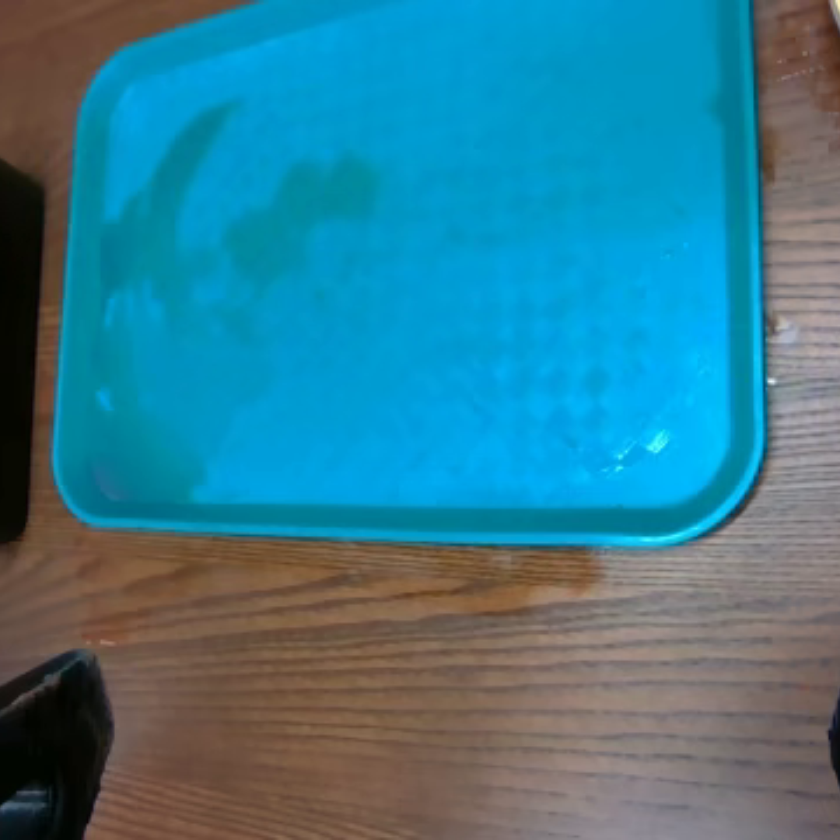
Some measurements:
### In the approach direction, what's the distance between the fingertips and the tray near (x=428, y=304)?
30.0 centimetres along the approach axis.

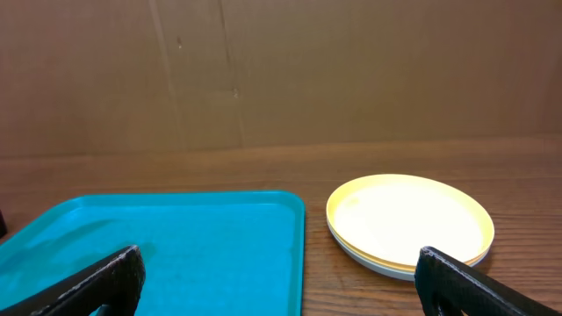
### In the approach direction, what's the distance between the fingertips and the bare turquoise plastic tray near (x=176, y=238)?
23.4 centimetres along the approach axis.

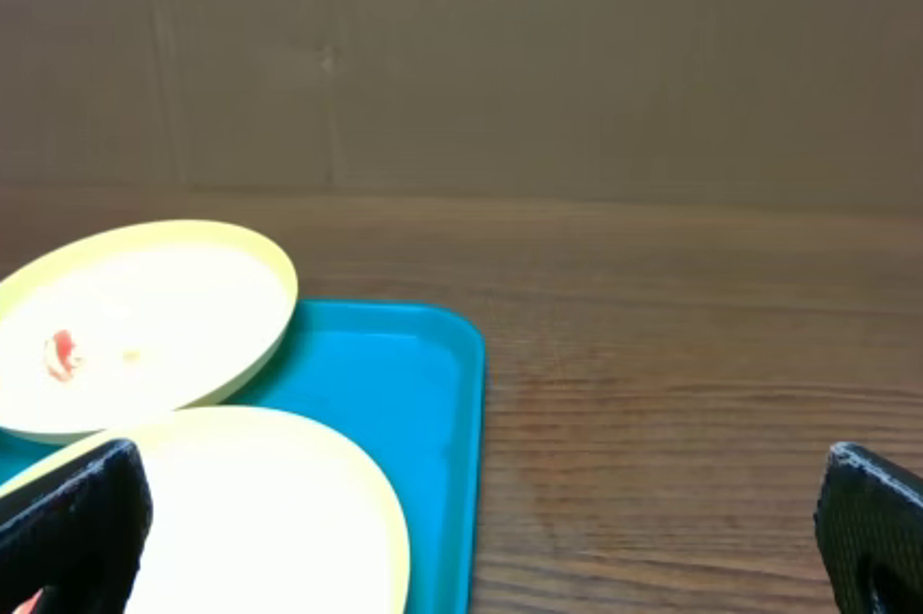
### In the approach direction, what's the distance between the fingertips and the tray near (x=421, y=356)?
27.3 centimetres along the approach axis.

